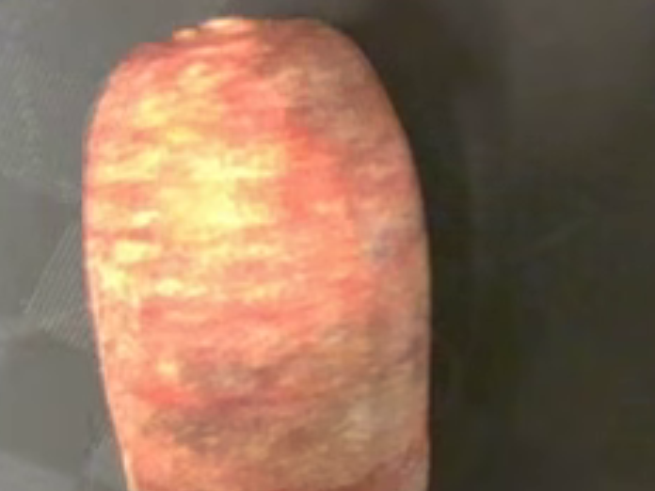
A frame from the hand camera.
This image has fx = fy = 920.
- what is distance of point (1,399) to the camera
A. 9.0 cm B. 19.3 cm C. 41.5 cm
- A.
- Tell me the distance from the camera to the orange carrot at pixel (261,393).
A. 13.2 cm B. 6.6 cm
- B.
- what depth is point (633,29) at
A. 4.4 cm B. 9.4 cm C. 20.0 cm
- B.
- For my depth test, please say which of point (472,224) and point (365,393) is the farther object.
A. point (365,393) B. point (472,224)
- B.
- Which would the camera see as farther away: point (247,263) or point (591,356)?
A. point (247,263) B. point (591,356)
- B.
- Distance of point (557,286) from the lens?
A. 9.8 cm B. 17.5 cm
- A.
- Say how far the orange carrot at pixel (261,393) is from point (591,356).
A. 13.1 cm B. 7.9 cm C. 4.8 cm
- C.
- how far apart point (472,224) and point (1,399)
A. 8.3 cm B. 5.1 cm
- B.
